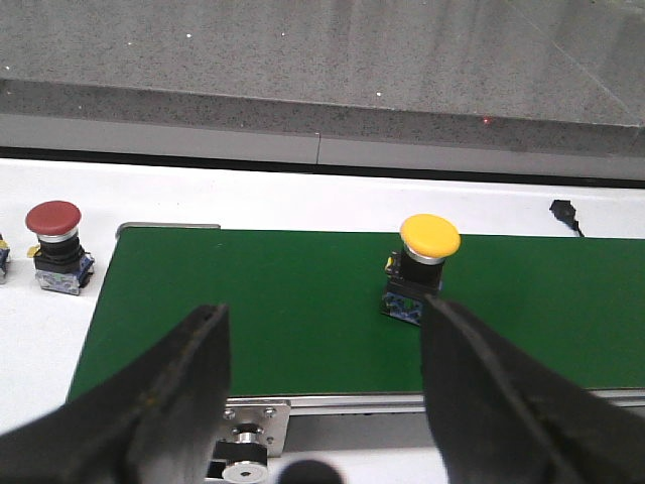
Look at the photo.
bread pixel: not in frame
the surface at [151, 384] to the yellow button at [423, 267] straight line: 11 inches
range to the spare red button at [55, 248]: 16 inches
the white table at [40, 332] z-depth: 16 inches
